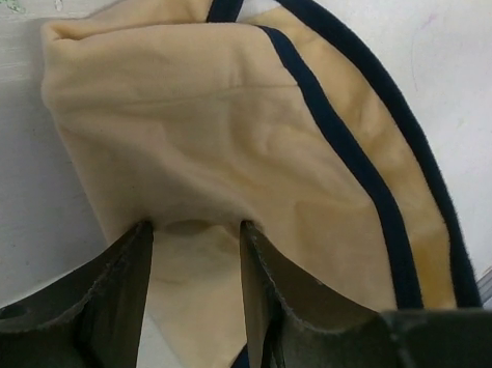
Could you tell me how far to the left or right the fabric at (205, 121) is from the fingers?

right by 0.3 cm

how far ahead of the gripper tips is the fabric at (205, 121) along its axis

about 2.0 cm

